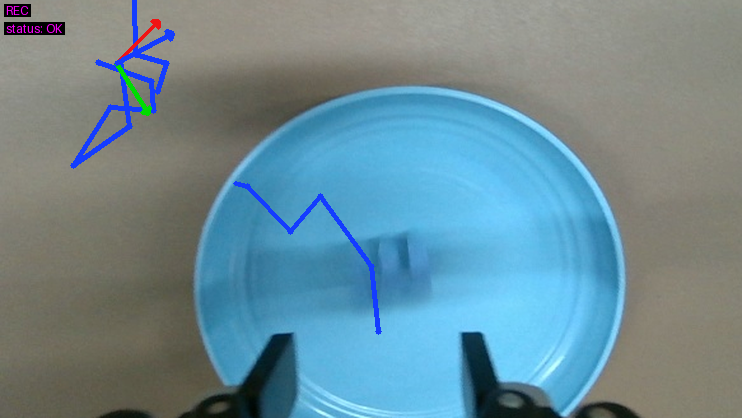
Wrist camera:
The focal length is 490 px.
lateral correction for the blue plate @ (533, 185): right
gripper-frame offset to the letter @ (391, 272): 0.3 cm to the right, 0.4 cm up, 7.6 cm forward
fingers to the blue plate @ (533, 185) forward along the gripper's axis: 7.2 cm
